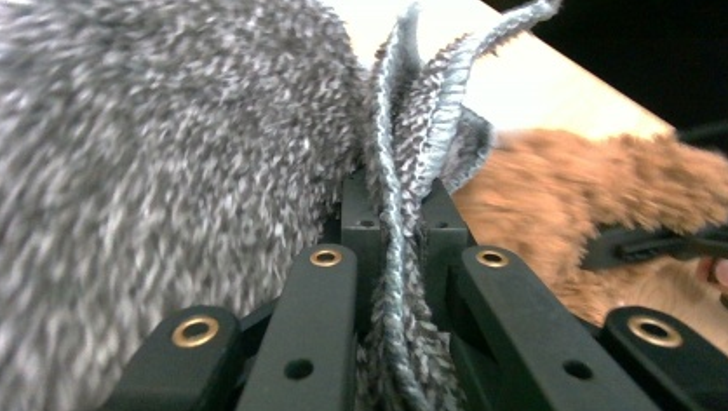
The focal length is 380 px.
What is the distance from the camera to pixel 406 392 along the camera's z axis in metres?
0.077

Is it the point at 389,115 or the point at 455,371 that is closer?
the point at 455,371

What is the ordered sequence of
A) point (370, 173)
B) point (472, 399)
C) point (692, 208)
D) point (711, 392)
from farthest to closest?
point (692, 208), point (370, 173), point (472, 399), point (711, 392)

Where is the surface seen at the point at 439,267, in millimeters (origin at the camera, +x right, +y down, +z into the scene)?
(17, 14, 87)

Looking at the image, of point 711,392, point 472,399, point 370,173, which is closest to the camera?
point 711,392

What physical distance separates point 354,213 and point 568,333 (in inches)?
2.00

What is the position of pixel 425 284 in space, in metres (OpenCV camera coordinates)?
(0.014, 0.018, 0.087)

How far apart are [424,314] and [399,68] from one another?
7.1 cm

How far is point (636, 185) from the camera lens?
6.62 inches

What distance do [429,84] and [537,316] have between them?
0.235 ft

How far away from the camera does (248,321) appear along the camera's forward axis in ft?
0.235

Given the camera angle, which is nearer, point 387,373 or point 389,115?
point 387,373

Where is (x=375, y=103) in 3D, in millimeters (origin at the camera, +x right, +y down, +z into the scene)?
(3, -28, 103)

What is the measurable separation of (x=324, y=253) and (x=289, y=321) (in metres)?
0.022

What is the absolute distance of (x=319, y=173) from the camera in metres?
0.141

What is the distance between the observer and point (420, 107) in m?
0.105

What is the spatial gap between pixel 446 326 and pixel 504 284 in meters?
0.024

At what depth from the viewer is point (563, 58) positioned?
0.399m

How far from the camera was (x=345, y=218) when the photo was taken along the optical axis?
8.9 centimetres

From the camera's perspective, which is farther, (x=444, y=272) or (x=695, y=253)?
(x=695, y=253)

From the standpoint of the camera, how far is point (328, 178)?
14.0 cm

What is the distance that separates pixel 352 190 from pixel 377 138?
1.5 centimetres

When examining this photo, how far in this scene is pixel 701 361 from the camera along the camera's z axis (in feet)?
0.174
